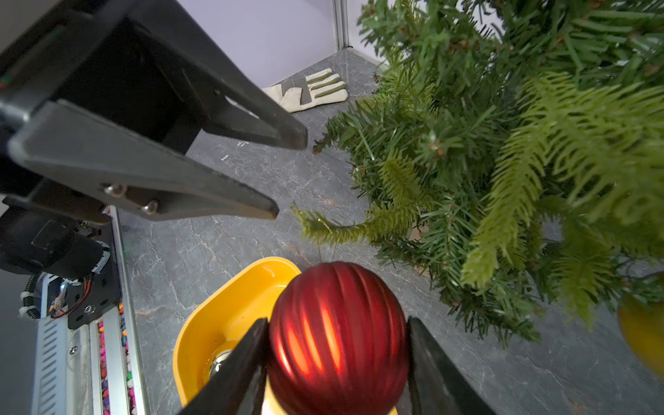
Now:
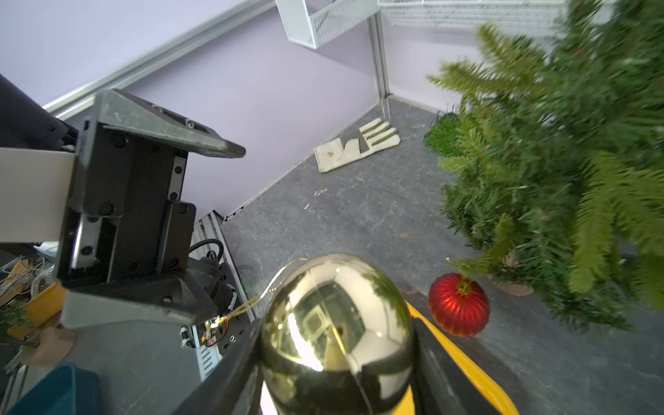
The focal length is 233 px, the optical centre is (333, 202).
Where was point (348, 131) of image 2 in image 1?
[292, 79]
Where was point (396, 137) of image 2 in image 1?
[344, 92]
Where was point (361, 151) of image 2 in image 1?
[302, 103]
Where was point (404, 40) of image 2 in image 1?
out of view
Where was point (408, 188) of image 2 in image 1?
[344, 150]
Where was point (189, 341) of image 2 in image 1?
[33, 309]
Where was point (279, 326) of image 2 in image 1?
moved
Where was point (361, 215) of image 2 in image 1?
[286, 174]
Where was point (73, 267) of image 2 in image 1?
out of view
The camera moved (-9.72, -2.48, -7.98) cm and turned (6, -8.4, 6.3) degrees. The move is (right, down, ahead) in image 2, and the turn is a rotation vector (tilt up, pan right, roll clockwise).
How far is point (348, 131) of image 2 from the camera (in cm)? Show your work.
Match in image 1: (292, 79)
Lens distortion: small, but non-square pixels can throw off triangulation
Depth by eye ≈ 79.3 cm
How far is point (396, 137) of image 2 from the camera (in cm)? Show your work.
Match in image 1: (344, 92)
Lens distortion: small, but non-square pixels can throw off triangulation
Depth by eye ≈ 68.8 cm
